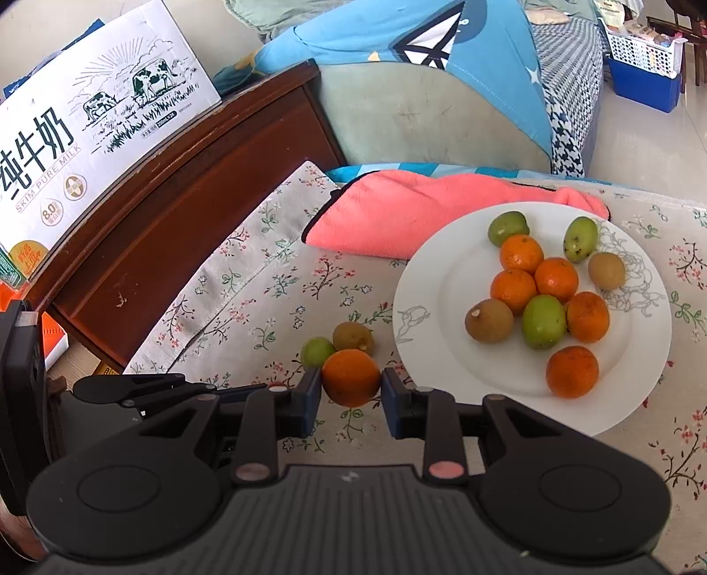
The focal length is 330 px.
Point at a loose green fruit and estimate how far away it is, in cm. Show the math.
Position in the image: (316, 352)
Edges: (303, 367), (327, 338)
Span in pixels = √((327 - 303)² + (367 - 338)²) = 38 px
True span ≈ 2.7 cm
Depth = focal length · true span / span in pixels = 330 · 2.7 / 38 = 23.4 cm
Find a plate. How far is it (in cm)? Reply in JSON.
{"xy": [442, 274], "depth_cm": 24.8}
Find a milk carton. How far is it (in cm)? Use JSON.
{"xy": [89, 133], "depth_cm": 26.1}
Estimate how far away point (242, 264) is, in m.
0.38
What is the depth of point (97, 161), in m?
0.28
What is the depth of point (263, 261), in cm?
38.8
